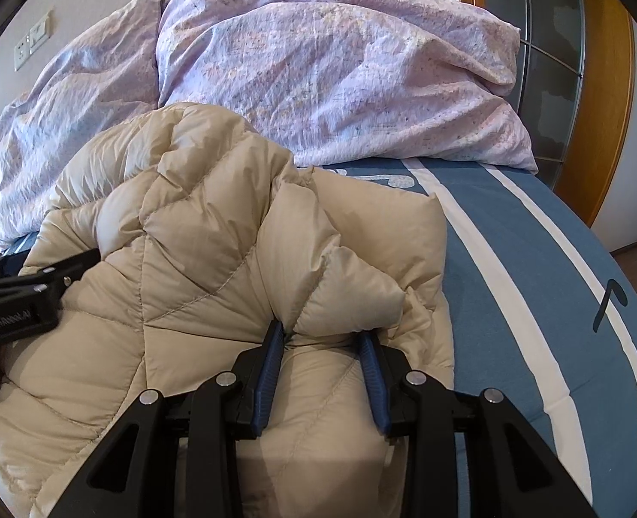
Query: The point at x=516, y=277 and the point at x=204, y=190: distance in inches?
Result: roughly 8.7 inches
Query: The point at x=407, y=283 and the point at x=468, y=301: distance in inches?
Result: roughly 3.3 inches
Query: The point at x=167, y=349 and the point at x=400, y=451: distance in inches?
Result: roughly 3.6 inches
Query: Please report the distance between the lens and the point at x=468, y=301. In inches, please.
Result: roughly 6.2 inches
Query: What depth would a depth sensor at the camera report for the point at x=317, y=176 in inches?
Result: roughly 4.8 inches
